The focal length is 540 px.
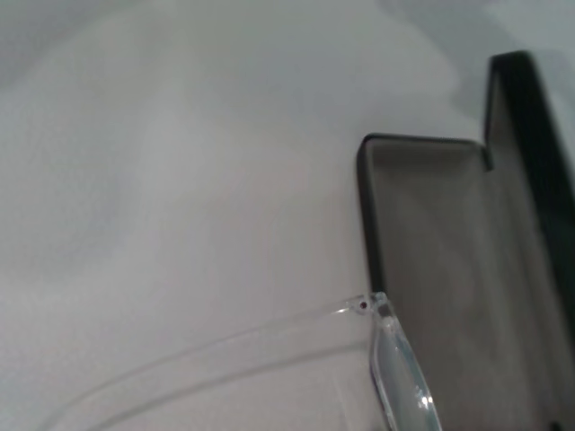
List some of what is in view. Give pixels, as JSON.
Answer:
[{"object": "clear glasses", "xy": [401, 377]}, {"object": "black glasses case", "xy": [422, 206]}]

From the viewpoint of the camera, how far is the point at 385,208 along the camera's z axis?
0.991 feet

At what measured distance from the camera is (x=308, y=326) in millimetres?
262

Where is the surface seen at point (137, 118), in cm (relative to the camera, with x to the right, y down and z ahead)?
(-8.2, -5.2, 28.8)

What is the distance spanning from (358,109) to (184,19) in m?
0.12

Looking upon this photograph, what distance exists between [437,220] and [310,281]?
89 mm

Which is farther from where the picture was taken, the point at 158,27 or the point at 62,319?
the point at 158,27

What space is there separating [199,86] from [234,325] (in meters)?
0.14

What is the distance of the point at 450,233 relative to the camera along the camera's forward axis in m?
0.31

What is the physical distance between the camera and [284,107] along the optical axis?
0.31 meters

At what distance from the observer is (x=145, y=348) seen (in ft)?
0.79

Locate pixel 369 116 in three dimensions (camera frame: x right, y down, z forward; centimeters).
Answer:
(4.4, -5.9, 31.8)

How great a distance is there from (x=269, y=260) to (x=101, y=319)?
3.17 inches

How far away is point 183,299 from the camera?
25.1cm

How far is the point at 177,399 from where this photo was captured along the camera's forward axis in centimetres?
23.6

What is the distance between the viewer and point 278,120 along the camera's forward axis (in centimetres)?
30.5
